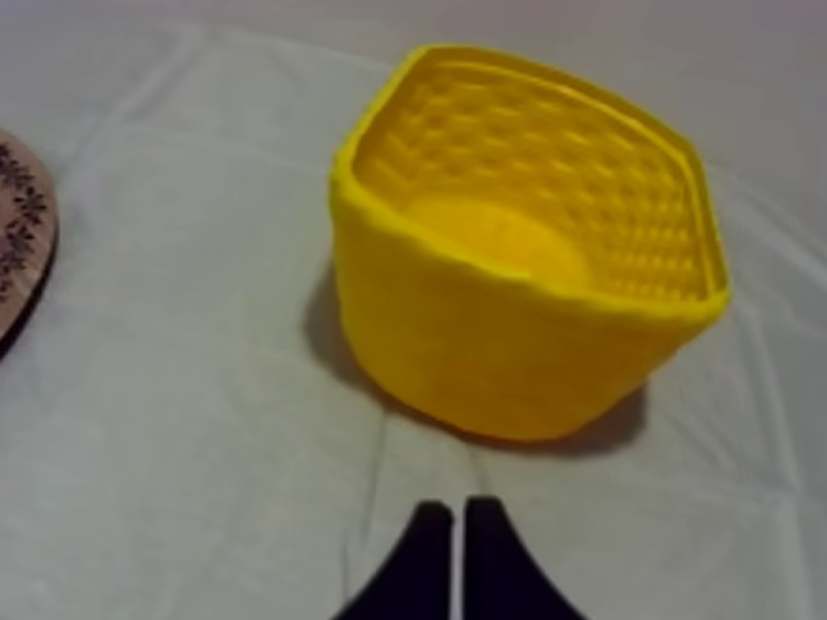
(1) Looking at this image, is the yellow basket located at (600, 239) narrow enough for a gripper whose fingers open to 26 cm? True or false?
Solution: true
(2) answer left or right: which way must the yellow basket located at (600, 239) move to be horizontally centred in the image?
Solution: left
